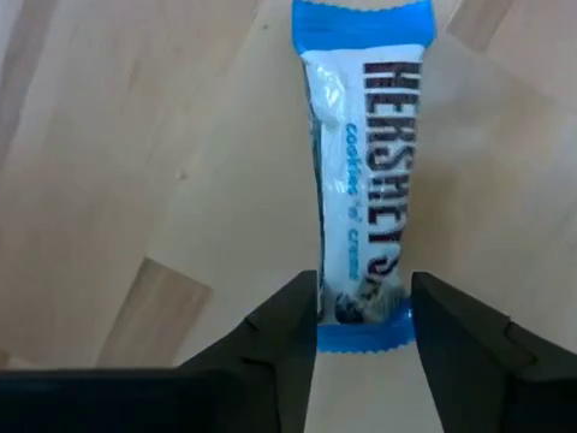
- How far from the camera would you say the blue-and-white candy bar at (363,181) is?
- 87 millimetres
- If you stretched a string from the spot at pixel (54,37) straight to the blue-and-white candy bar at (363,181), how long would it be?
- 87 millimetres
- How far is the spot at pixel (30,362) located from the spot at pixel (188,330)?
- 54 millimetres
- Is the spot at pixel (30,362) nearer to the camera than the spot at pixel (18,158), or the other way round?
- The spot at pixel (18,158)
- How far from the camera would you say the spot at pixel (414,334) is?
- 100 millimetres
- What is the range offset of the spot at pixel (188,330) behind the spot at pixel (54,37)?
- 23 millimetres
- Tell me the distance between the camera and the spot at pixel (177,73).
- 106 millimetres
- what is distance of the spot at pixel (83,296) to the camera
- 128 millimetres
